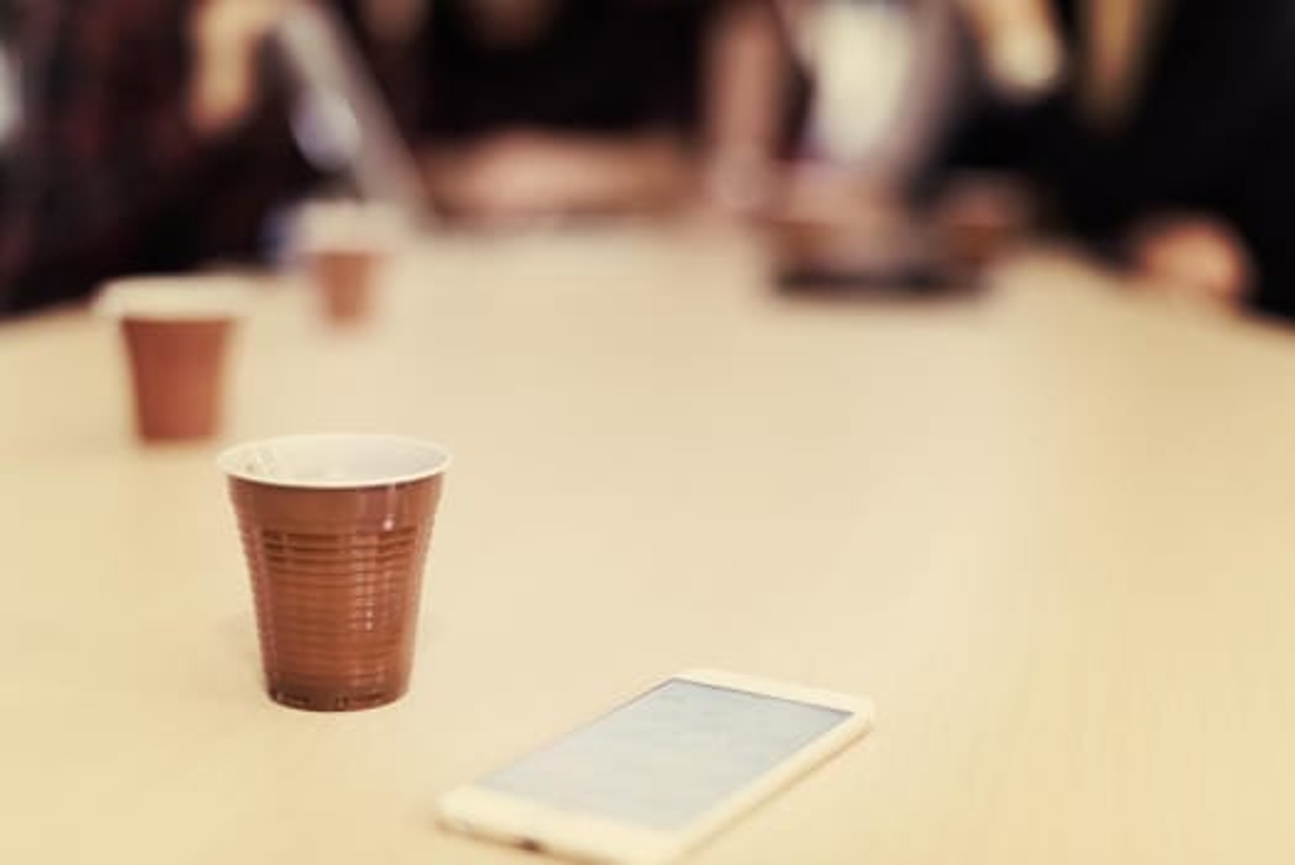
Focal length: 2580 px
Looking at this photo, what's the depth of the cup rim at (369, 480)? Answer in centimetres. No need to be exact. 76 cm.
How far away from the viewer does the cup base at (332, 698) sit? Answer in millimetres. 778 mm.
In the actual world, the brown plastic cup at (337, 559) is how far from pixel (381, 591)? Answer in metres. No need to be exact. 0.02 m.
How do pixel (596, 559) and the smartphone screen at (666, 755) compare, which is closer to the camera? The smartphone screen at (666, 755).
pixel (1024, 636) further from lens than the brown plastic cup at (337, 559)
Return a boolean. True
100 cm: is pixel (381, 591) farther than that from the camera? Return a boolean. False
